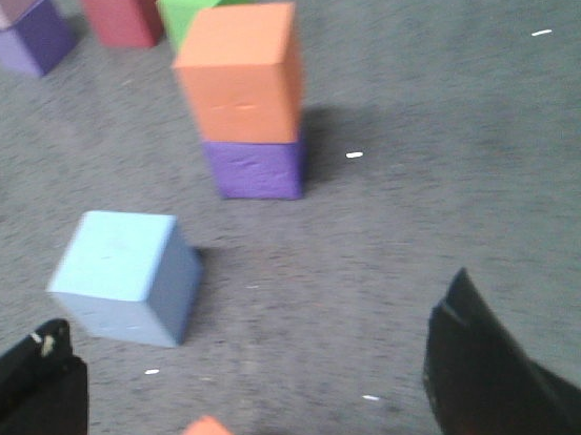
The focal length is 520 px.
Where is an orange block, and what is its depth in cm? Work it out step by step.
Location: (238, 64)
Edge pixels: (237, 5), (237, 141)
Span in pixels = 141 - 5 = 136 px
Actual span ≈ 8.3 cm
Distance = focal length · actual span / span in pixels = 520 · 8.3 / 136 = 31.7 cm
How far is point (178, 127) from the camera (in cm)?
45.2
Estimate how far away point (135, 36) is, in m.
0.525
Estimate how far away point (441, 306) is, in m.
0.109
